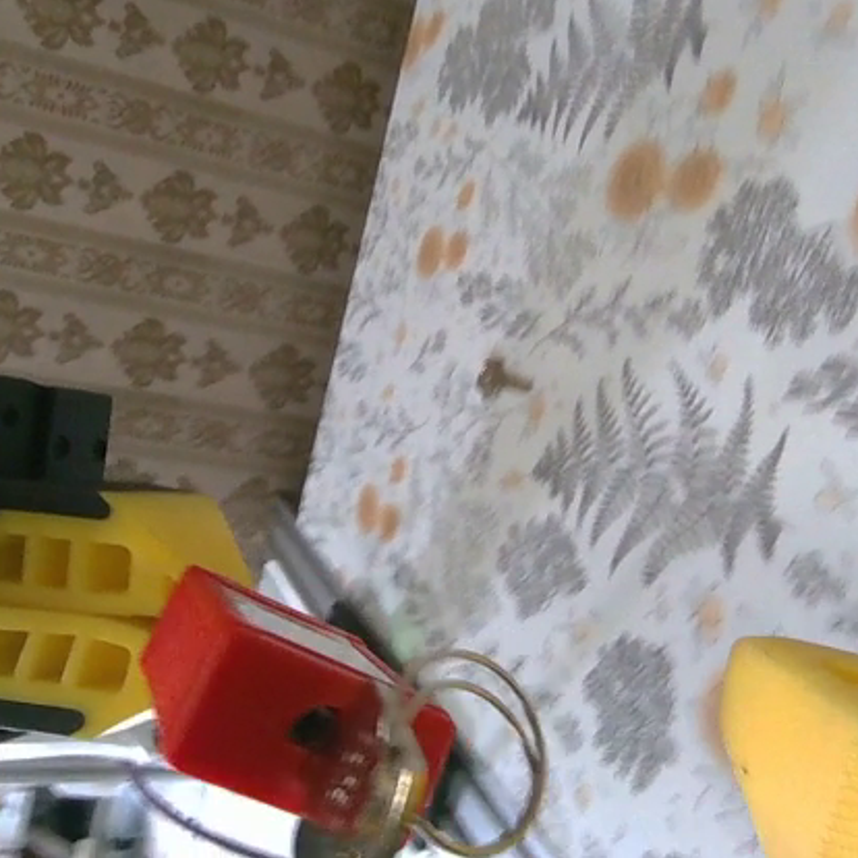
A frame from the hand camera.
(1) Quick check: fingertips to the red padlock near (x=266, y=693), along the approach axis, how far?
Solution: 10 millimetres more.
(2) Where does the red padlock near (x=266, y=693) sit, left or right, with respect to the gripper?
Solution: The red padlock near (x=266, y=693)? left.
